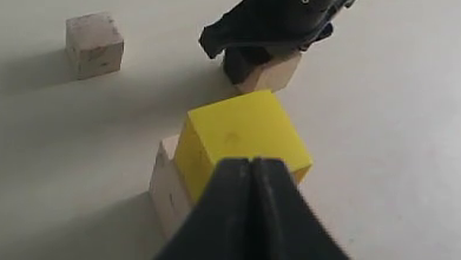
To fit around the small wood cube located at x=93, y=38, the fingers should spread 4.9 centimetres.
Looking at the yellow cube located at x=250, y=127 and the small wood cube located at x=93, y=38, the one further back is the small wood cube.
